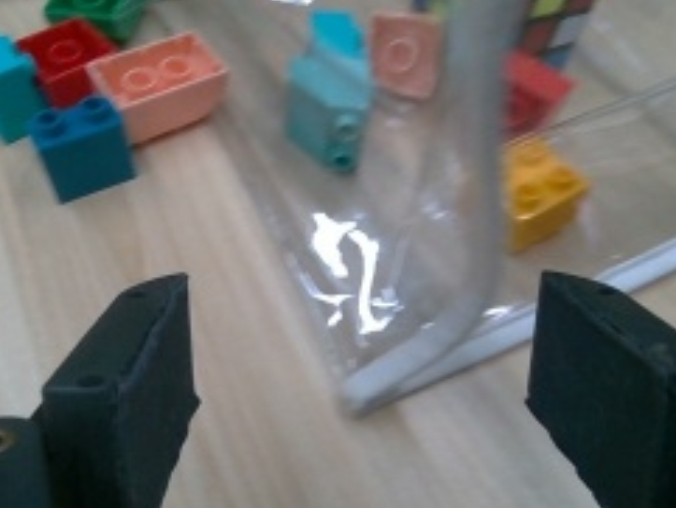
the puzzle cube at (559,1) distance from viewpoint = 26 centimetres
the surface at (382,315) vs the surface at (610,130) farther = The surface at (610,130)
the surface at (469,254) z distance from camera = 14 centimetres
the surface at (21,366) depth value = 19 centimetres
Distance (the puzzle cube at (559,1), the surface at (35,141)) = 21 centimetres
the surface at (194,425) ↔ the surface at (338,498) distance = 5 centimetres
